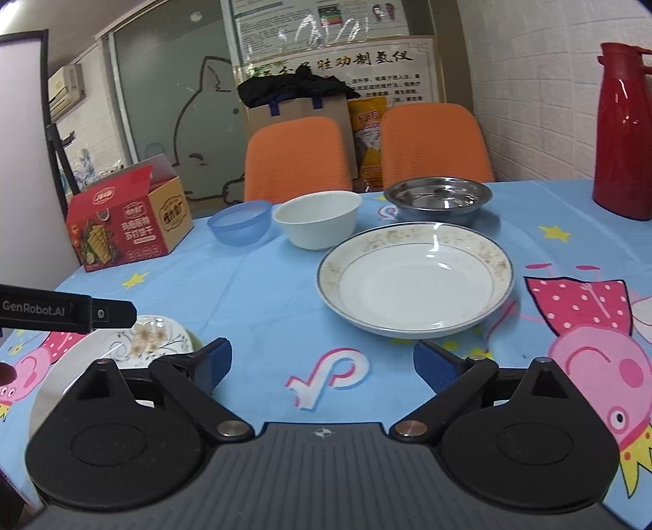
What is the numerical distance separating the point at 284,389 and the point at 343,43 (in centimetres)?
139.2

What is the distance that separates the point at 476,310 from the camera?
213 millimetres

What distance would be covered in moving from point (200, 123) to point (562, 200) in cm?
156.1

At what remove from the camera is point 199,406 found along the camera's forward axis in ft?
0.204

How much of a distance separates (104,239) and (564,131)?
105.4 centimetres

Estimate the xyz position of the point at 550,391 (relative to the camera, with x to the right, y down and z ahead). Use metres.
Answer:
(0.067, 0.037, 0.066)

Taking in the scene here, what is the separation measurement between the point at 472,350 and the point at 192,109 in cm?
163.5

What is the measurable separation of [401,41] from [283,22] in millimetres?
536

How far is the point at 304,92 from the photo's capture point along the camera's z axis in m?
1.056

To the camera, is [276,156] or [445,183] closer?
[445,183]

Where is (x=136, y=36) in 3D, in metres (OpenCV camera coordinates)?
(-1.063, -1.299, 1.092)

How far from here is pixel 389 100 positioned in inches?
47.21

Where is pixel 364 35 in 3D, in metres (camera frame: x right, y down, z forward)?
(0.174, -1.012, 1.051)

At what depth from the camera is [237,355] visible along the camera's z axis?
0.232 meters

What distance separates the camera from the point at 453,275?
26.7 centimetres

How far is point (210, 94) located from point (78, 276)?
1207mm

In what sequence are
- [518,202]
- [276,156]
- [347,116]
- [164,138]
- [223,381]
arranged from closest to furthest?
[223,381] → [518,202] → [276,156] → [347,116] → [164,138]

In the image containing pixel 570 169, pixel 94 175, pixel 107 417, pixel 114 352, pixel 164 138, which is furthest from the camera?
pixel 94 175

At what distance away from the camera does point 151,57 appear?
1.167 metres

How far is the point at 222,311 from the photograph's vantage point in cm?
29.1

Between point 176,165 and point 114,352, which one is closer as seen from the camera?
point 114,352

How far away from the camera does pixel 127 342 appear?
0.782 ft
